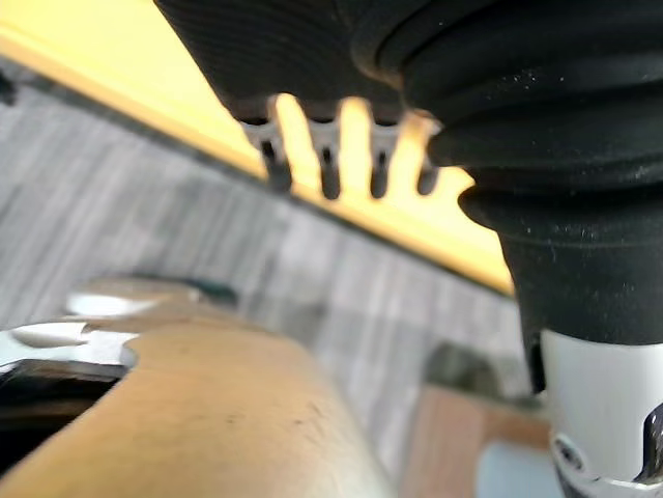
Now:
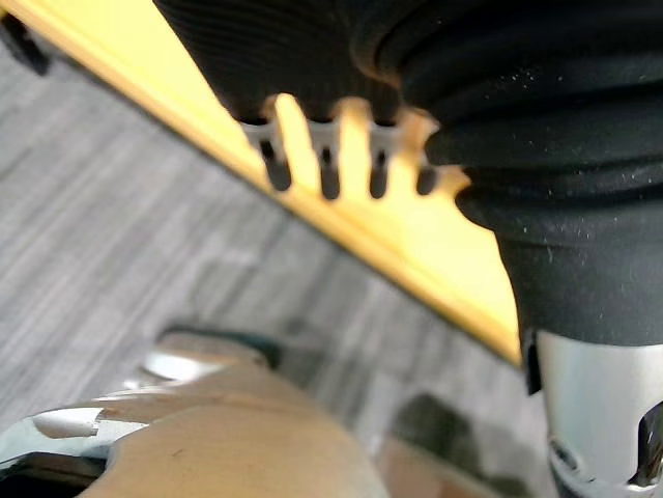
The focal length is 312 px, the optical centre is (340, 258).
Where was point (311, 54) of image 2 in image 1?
on the gripper
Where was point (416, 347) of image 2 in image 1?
[431, 301]
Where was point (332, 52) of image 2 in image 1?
on the gripper
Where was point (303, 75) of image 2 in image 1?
on the gripper
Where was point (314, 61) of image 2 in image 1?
on the gripper
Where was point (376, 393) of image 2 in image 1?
[405, 350]
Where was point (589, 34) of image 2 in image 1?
on the gripper
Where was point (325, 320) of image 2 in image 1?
[348, 295]
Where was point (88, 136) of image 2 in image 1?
[77, 160]
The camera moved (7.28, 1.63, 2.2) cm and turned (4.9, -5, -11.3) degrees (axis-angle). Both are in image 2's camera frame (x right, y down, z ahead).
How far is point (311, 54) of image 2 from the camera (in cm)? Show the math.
In image 1: it moves with the camera, so can't triangulate
Depth ≈ 8.1 cm
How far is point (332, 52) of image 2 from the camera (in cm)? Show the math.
In image 1: it moves with the camera, so can't triangulate
Depth ≈ 7.9 cm
